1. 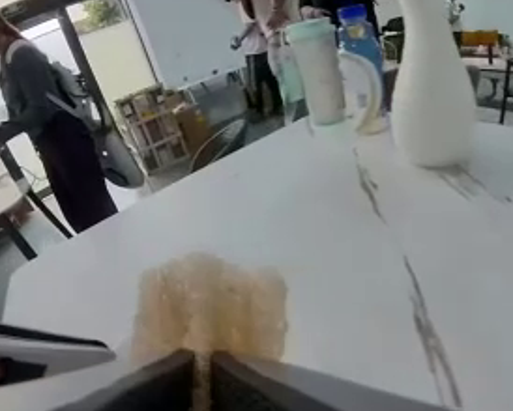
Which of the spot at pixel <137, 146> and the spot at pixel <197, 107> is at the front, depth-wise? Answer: The spot at pixel <137, 146> sits closer.
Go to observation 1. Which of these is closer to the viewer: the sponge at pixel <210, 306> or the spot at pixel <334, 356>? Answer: It looks like the sponge at pixel <210, 306> is nearer.
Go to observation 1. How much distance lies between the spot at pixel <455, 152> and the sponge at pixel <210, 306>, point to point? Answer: Best guess: 323mm.
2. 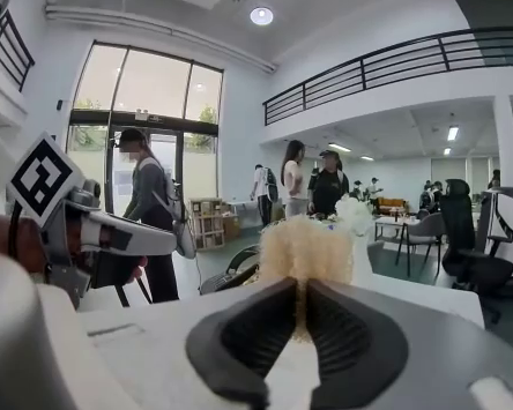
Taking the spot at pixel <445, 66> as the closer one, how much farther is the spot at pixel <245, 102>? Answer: Roughly 3312mm.
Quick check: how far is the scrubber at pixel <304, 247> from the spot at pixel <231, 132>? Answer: Somewhere around 4727mm.
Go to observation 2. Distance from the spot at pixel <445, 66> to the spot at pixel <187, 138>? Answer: approx 5464mm
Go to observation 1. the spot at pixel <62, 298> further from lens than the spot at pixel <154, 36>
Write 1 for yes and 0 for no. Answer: 0
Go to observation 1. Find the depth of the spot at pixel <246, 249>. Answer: The camera is 277mm from the spot at pixel <246, 249>.
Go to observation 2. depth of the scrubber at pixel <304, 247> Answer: 118mm from the camera.
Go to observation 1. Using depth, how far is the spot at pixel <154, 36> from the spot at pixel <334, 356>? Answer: Straight line: 4392mm.
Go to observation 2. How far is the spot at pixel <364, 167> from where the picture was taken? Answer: I'd estimate 5053mm.
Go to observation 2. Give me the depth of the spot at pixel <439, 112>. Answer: Looks like 1706mm.
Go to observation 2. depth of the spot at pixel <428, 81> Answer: Estimated at 1437mm.
